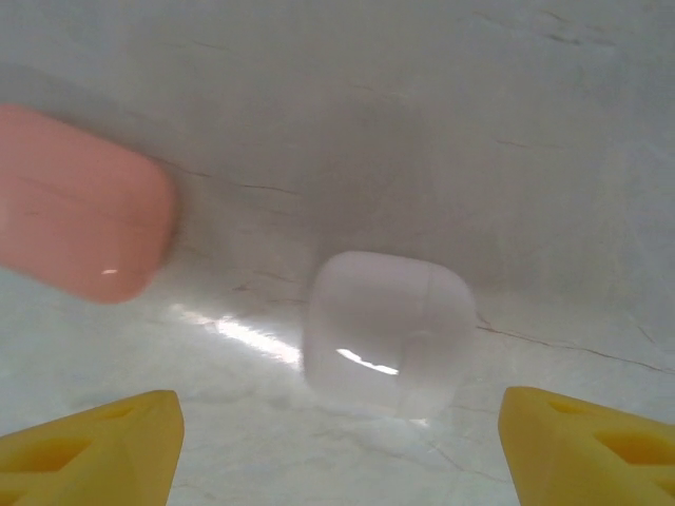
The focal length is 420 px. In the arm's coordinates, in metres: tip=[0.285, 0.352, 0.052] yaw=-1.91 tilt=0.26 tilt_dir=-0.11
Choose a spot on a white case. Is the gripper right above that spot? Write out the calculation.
White case: pixel (387, 332)
Going straight down, the gripper lands at: (346, 343)
Gap right in the picture ≈ 0.013 m
Gap up in the picture ≈ 0.003 m
Picture right, in the arm's axes = (cos(yaw), sin(yaw)) = (cos(-1.91), sin(-1.91)) = (-0.333, -0.943)
Picture up, in the arm's axes = (-sin(yaw), cos(yaw)) = (0.943, -0.333)
Move = gap right · picture right + gap up · picture up = 0.013 · (-0.333, -0.943) + 0.003 · (0.943, -0.333) = (-0.002, -0.013) m
Goal = tip + move = (0.285, 0.352) + (-0.002, -0.013) = (0.283, 0.339) m
Length of the move = √((-0.002)² + (-0.013)²) = 0.013 m
Lined up (within 0.02 m)? 0.013 < 0.02, so yes
